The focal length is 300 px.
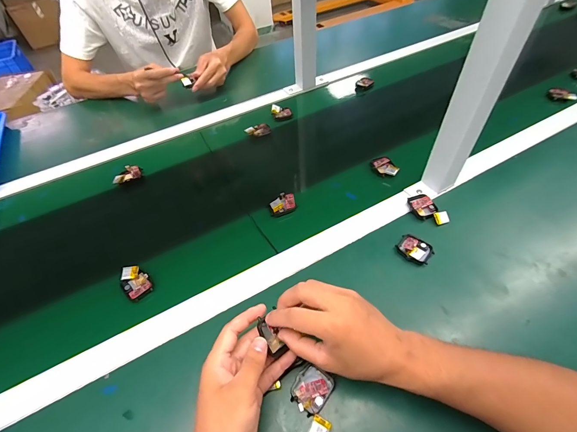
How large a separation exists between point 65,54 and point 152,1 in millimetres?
267

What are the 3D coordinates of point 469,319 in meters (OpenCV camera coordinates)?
(0.226, 0.128, 0.386)

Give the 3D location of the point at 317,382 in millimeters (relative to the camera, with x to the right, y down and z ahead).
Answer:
(31, 183, 342)

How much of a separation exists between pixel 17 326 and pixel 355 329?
460mm

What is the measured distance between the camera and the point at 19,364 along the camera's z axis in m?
0.39

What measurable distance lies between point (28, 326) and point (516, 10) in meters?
0.71

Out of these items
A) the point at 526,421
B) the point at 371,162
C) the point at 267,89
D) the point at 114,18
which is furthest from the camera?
the point at 267,89

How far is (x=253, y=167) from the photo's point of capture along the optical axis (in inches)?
43.05

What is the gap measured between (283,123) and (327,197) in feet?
0.71

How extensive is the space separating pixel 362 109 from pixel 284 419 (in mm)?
688

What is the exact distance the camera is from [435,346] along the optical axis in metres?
0.30

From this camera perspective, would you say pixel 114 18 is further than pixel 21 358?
Yes

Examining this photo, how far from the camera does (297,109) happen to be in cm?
82.3

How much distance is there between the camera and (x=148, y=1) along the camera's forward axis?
75.8 cm

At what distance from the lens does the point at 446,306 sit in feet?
1.30

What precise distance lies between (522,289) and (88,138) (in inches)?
35.16

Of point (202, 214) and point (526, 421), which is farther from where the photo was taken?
point (202, 214)

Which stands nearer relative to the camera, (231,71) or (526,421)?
(526,421)

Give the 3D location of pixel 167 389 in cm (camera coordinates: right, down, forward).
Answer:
(-14.3, 20.5, 36.4)

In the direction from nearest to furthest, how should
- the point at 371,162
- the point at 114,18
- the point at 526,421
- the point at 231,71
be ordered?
1. the point at 526,421
2. the point at 371,162
3. the point at 114,18
4. the point at 231,71

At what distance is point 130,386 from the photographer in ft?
1.18

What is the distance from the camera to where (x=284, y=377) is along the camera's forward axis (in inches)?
13.90

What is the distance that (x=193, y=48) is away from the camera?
0.91 meters
